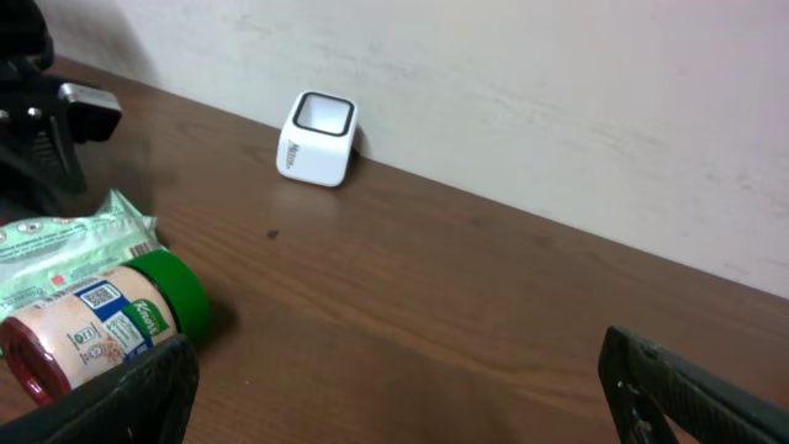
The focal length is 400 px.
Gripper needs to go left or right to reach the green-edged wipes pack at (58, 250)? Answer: Left
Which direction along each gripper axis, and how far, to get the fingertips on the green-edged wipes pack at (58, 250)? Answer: Left by 23.6 centimetres; down by 6.4 centimetres; forward by 17.2 centimetres
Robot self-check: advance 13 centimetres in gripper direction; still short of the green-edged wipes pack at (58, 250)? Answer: Yes
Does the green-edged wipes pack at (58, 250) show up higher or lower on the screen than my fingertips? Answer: Higher
